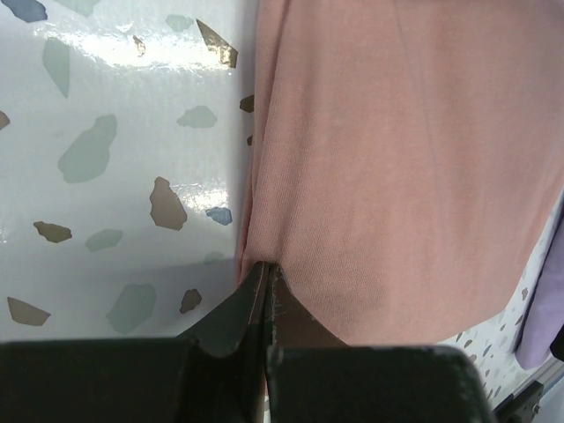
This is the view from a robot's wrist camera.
From the camera, how far is the point at (372, 51)? Give it in centimeters.
Answer: 13.4
How far off is the point at (292, 81) from whoever took this picture? Give it in centimeters.
Answer: 12.3
The point at (160, 140) vs the point at (303, 333): is the first one nearer the camera? Return a boolean.
Answer: False
Do you think the point at (61, 307) or the point at (417, 254) is closer to the camera?
Answer: point at (61, 307)
Estimate, in the real 3D scene, the distance from the point at (303, 333) to the point at (160, 140). Give it in centimeters.
Answer: 8.0
What's the z-distance of the point at (252, 168) from the camera? Give it in centimeters.
Answer: 13.4
How far is the point at (372, 51) from the point at (252, 168)? Give it in centimeters.
Answer: 6.6
